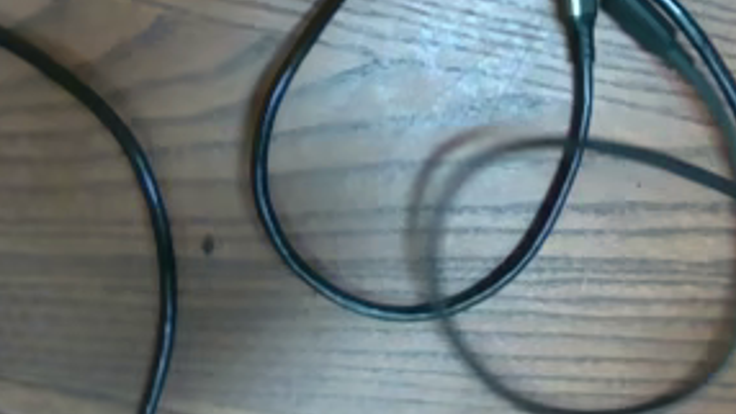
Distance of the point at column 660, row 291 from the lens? 11.1 in
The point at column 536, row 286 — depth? 10.9 in
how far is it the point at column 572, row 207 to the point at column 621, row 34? 2.2 in
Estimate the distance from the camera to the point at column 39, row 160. 10.0 in
